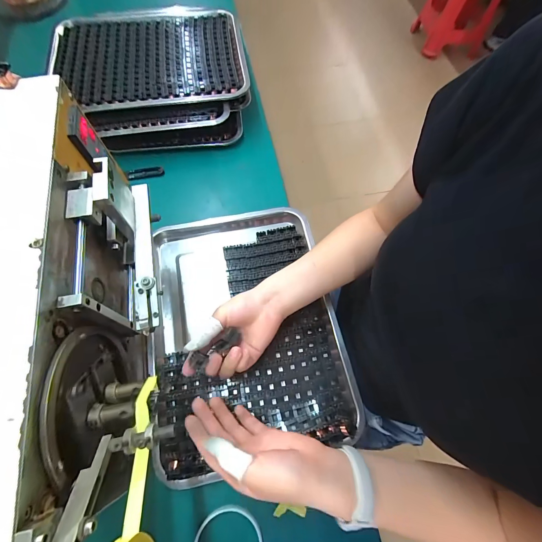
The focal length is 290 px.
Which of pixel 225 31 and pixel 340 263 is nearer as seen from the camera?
pixel 340 263

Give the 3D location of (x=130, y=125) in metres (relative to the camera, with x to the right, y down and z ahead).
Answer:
(-0.265, -0.274, 0.544)

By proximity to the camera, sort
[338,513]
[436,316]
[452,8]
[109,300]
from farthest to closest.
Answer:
[452,8] → [109,300] → [436,316] → [338,513]

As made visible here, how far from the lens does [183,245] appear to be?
51.6 centimetres

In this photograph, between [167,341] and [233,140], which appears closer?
[167,341]

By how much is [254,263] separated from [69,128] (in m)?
0.30

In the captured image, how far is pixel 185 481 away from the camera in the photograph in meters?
0.37

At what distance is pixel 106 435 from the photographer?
0.825ft

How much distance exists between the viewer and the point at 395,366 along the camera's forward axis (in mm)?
310

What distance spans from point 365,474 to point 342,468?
0.02 metres

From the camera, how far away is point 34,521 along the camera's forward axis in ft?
0.61

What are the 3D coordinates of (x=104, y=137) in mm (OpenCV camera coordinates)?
(-311, -250, 538)

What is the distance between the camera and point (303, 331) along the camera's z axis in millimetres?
460

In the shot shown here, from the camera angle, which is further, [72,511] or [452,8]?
[452,8]

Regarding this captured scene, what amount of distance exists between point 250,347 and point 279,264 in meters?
0.17

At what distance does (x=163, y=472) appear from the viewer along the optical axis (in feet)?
1.20

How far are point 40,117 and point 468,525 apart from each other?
0.59 metres

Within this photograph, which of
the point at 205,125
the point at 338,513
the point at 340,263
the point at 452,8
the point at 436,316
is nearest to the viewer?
the point at 338,513

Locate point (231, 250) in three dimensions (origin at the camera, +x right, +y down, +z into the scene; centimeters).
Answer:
(-6.9, -3.6, 49.9)

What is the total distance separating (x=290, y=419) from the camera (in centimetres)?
39.7

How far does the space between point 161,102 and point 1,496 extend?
58.2 centimetres

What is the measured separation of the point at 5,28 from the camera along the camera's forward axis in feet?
2.69

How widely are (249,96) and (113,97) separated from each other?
0.846 ft
